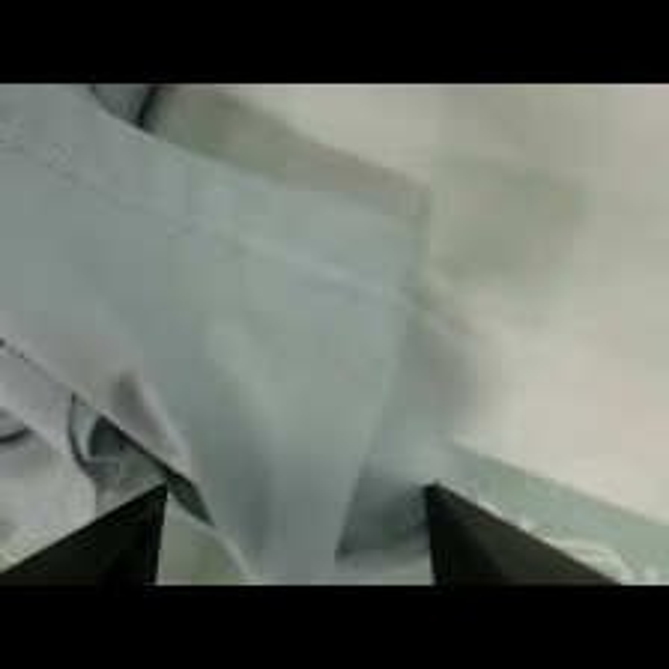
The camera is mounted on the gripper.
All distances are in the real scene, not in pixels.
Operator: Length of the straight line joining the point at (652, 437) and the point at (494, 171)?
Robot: Approximately 0.085 meters.
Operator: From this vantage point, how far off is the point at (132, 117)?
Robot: 0.216 meters.
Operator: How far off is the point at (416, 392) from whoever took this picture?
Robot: Depth: 0.214 meters.
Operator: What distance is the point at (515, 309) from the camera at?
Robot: Approximately 0.191 meters.
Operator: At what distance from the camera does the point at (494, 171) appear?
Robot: Depth: 0.179 meters.
